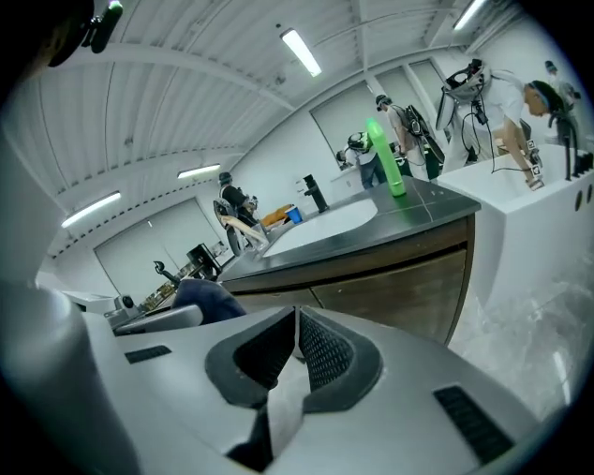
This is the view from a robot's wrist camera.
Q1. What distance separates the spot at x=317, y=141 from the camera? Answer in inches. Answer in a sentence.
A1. Looking through the camera, the spot at x=317, y=141 is about 123.1 in away.

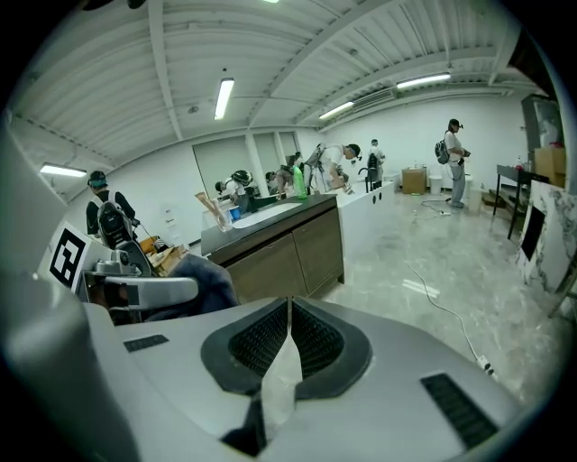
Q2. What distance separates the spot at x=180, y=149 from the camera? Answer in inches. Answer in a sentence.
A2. Looking through the camera, the spot at x=180, y=149 is about 106.1 in away.

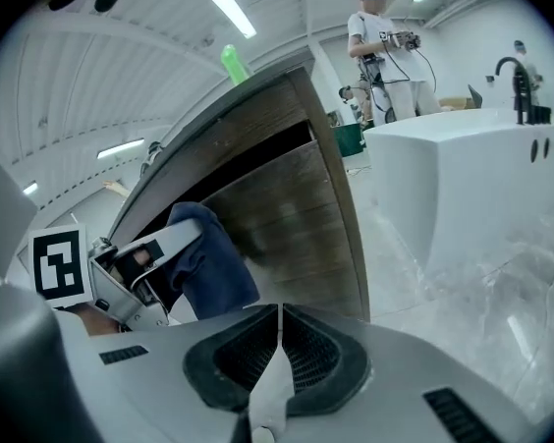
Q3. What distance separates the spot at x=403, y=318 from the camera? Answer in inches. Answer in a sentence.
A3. Looking through the camera, the spot at x=403, y=318 is about 15.9 in away.

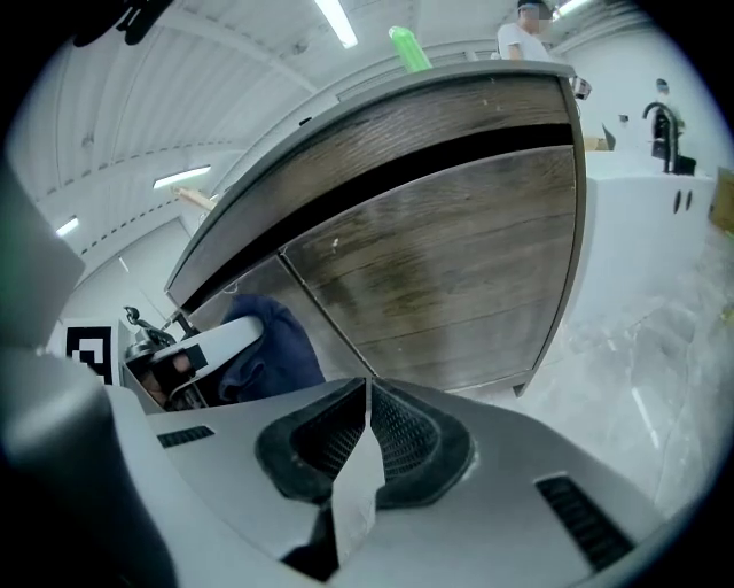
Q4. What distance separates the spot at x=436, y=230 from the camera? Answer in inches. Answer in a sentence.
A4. Looking through the camera, the spot at x=436, y=230 is about 6.6 in away.

